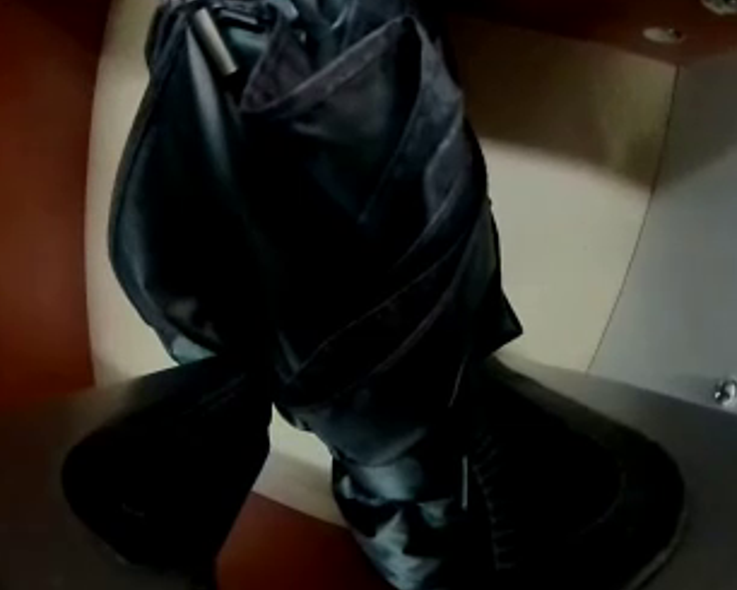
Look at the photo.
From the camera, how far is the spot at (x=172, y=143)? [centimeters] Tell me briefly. 5.7 centimeters from the camera.
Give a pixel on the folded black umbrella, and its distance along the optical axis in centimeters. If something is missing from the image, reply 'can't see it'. (x=311, y=189), 6.1 centimeters
